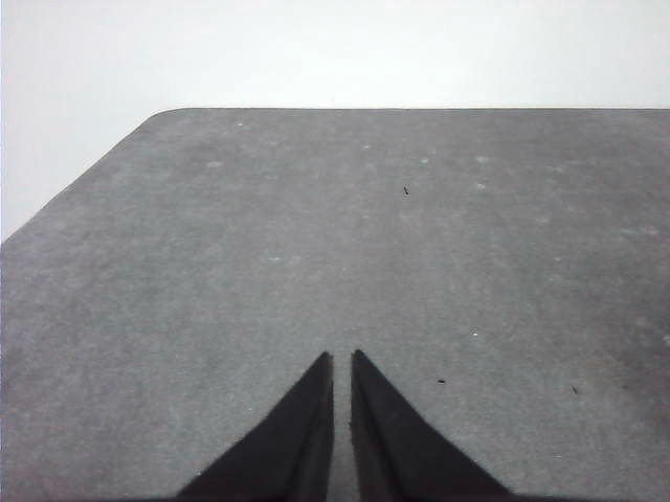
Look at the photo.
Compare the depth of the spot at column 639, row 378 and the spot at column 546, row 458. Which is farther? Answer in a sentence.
The spot at column 639, row 378 is more distant.

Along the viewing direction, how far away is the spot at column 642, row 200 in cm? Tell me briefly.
45.5 cm or so.

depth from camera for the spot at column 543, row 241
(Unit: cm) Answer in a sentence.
The camera is 39.4 cm from the spot at column 543, row 241.

